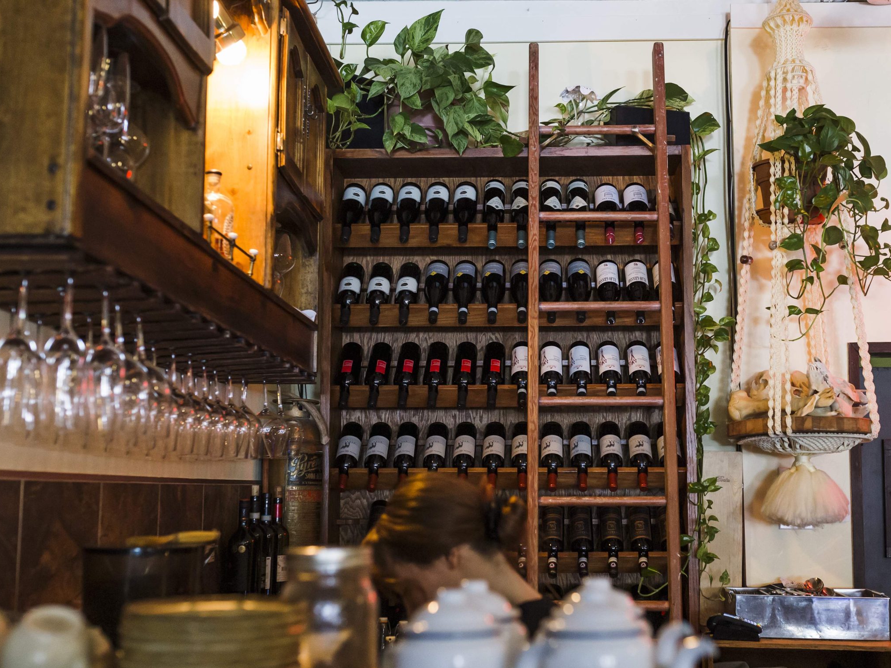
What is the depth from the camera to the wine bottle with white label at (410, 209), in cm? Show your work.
Edge pixels: (411, 182), (403, 243)
Real size across the view ≈ 23.6 cm
Size in pixels = sqrt((411 - 403)^2 + (243 - 182)^2) = 62 px
Focal length ≈ 970 px
Depth = focal length * real size / size in pixels = 970 * 23.6 / 62 = 369.2 cm
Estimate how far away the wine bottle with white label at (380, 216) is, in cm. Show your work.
Edge pixels: (384, 182), (374, 242)
Real size across the view ≈ 23.4 cm
Size in pixels = sqrt((384 - 374)^2 + (242 - 182)^2) = 61 px
Depth = focal length * real size / size in pixels = 970 * 23.4 / 61 = 372.1 cm
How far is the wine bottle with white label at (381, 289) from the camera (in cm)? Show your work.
Edge pixels: (382, 262), (375, 325)
Real size across the view ≈ 23.6 cm
Size in pixels = sqrt((382 - 375)^2 + (325 - 262)^2) = 63 px
Depth = focal length * real size / size in pixels = 970 * 23.6 / 63 = 363.4 cm
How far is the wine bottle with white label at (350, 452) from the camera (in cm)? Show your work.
Edge pixels: (354, 422), (341, 491)
Real size across the view ≈ 25.9 cm
Size in pixels = sqrt((354 - 341)^2 + (491 - 422)^2) = 70 px
Depth = focal length * real size / size in pixels = 970 * 25.9 / 70 = 358.9 cm
